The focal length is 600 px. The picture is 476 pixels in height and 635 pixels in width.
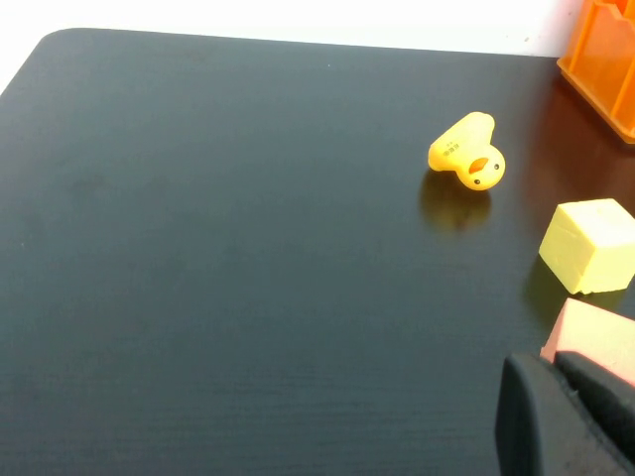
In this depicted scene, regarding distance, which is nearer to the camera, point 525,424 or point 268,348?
point 525,424

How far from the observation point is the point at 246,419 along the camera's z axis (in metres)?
0.25

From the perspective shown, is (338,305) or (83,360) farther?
(338,305)

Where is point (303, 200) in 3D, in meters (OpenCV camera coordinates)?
(-0.007, -0.029, 0.375)

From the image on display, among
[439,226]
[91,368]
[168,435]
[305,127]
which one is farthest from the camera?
[305,127]

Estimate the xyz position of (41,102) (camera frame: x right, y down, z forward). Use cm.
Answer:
(-19.8, -10.5, 43.9)

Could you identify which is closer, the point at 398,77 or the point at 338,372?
the point at 338,372

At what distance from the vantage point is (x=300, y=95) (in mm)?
485

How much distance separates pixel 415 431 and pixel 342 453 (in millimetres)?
34

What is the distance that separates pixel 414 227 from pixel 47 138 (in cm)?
24.9

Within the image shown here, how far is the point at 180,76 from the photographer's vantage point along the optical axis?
491 millimetres

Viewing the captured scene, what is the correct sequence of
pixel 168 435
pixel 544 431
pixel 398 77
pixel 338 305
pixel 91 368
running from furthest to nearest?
pixel 398 77
pixel 338 305
pixel 91 368
pixel 168 435
pixel 544 431

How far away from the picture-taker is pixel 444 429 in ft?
0.85

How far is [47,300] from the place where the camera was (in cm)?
29.2

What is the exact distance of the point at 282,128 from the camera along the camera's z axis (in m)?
0.44

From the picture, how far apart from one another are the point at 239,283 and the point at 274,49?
0.31 metres

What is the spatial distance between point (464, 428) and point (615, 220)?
147 millimetres

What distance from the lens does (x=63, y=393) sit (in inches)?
10.00

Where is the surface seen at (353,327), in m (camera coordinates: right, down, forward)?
(0.020, 0.040, 0.297)

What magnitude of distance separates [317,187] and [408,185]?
0.06 metres

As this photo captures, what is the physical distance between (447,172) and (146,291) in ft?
0.73

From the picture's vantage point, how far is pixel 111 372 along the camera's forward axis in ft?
0.87

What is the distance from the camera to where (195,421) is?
0.25 meters
